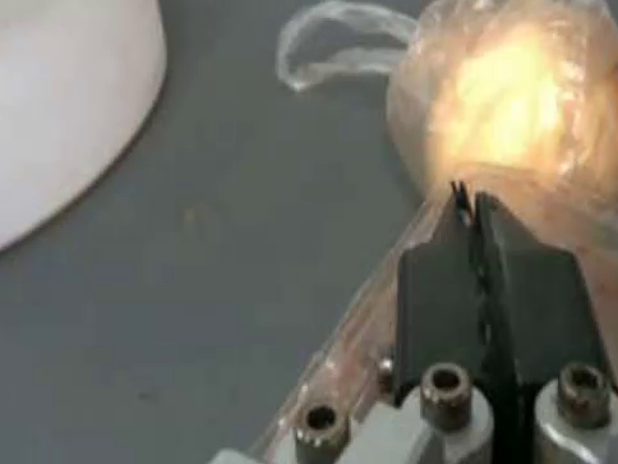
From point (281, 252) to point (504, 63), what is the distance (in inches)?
4.07

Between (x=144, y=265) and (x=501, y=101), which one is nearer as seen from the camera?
(x=501, y=101)

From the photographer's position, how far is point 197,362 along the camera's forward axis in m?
0.236

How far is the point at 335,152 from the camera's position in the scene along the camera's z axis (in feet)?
0.914

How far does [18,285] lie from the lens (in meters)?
0.287

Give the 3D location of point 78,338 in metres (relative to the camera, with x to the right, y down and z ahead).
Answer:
(-0.087, 0.031, 0.259)

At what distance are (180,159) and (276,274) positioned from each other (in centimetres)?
8.5

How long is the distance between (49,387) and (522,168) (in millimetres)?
182

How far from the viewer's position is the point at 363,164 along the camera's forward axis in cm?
27.0

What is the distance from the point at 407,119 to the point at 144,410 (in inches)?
4.81

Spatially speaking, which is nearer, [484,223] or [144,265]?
[484,223]

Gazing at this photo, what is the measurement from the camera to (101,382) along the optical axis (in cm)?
24.3

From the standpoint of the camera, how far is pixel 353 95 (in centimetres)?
30.0

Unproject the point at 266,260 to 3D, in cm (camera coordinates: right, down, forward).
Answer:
(-1.6, 0.8, 25.4)

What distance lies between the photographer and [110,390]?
0.787ft

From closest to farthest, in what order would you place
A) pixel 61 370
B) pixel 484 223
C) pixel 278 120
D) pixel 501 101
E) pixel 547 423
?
pixel 547 423 → pixel 484 223 → pixel 501 101 → pixel 61 370 → pixel 278 120

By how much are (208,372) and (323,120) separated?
0.108 meters

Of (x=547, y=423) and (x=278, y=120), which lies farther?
(x=278, y=120)

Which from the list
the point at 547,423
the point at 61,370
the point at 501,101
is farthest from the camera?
the point at 61,370

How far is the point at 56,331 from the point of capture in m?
0.265

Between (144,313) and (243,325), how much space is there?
43 millimetres

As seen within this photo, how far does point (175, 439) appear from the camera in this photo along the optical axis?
220mm

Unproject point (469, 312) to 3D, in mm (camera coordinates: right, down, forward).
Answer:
(28, 10, 106)
